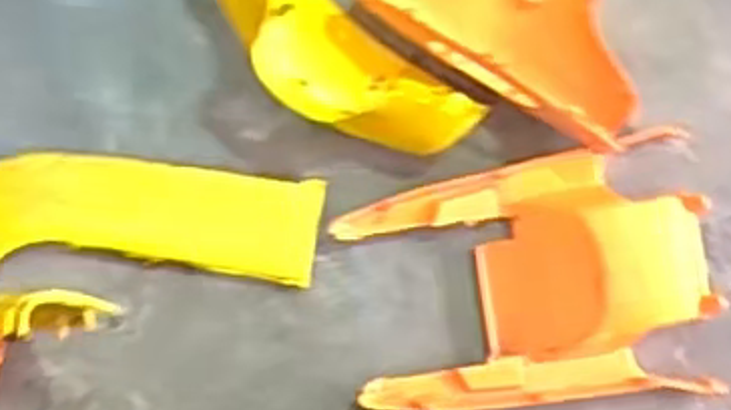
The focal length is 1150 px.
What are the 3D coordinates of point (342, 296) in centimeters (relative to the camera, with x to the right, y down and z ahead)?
(-2.4, 9.4, 118.7)

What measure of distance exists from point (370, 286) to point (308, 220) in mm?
98

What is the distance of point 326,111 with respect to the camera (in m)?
1.106

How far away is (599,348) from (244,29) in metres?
0.480

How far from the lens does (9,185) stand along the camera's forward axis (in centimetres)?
115.1

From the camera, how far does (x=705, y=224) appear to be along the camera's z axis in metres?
1.141

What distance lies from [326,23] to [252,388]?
0.381 meters

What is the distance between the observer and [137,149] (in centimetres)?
119.0

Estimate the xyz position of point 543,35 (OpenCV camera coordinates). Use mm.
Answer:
(181, -173, 1166)

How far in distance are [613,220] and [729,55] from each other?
22.4 cm

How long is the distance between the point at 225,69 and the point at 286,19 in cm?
13.0

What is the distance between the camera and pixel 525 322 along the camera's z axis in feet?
3.836

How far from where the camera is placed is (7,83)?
1.190 metres

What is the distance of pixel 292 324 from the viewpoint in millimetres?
1181

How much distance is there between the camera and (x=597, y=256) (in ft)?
3.730

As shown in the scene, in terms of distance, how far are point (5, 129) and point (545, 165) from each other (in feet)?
1.818

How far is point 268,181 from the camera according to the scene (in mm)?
1163

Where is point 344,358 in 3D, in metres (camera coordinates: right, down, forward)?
(-0.022, 0.159, 1.194)
